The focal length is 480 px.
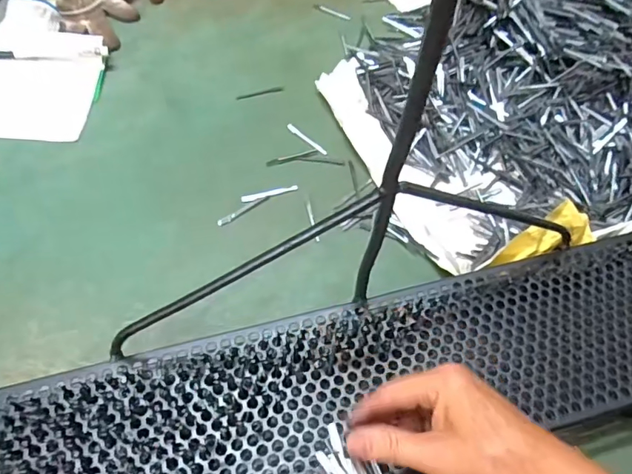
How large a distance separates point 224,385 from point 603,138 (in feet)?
1.759

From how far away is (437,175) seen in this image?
0.598 m

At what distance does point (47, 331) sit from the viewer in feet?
1.526

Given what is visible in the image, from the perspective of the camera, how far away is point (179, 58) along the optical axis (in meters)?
0.701

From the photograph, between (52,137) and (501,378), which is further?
(52,137)

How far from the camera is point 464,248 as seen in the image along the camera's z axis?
1.750 ft

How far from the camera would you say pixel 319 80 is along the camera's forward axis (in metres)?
0.661

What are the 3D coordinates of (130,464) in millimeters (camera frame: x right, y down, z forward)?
(-134, 163, 345)

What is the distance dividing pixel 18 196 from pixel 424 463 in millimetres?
523

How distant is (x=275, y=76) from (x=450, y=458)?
1.797 ft

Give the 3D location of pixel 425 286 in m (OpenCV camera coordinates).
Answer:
(0.100, 0.045, 0.437)

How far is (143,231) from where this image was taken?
54.6 cm

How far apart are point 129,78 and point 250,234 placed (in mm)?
304

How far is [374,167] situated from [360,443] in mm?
362

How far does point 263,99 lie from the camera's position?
0.660 metres

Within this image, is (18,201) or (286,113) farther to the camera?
(286,113)

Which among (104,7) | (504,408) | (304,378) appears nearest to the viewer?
(504,408)

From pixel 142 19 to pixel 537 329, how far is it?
71.3cm

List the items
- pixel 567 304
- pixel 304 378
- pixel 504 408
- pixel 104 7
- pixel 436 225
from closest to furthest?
pixel 504 408 < pixel 304 378 < pixel 567 304 < pixel 436 225 < pixel 104 7

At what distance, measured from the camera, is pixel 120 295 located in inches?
19.62

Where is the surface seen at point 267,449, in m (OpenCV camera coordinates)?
(-0.036, 0.157, 0.354)

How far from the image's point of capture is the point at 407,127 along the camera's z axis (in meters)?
0.252

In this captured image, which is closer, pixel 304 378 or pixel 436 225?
pixel 304 378
